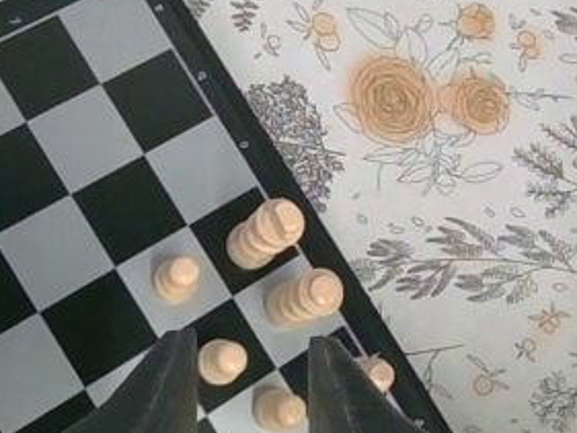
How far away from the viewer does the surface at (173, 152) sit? 34 cm.
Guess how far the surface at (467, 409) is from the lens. 36 cm.
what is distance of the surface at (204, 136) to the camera 34 cm.
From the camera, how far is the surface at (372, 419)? 10 cm.
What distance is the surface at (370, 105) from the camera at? 38 cm.
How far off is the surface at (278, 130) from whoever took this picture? 37 cm.
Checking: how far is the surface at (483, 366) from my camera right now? 37 cm.
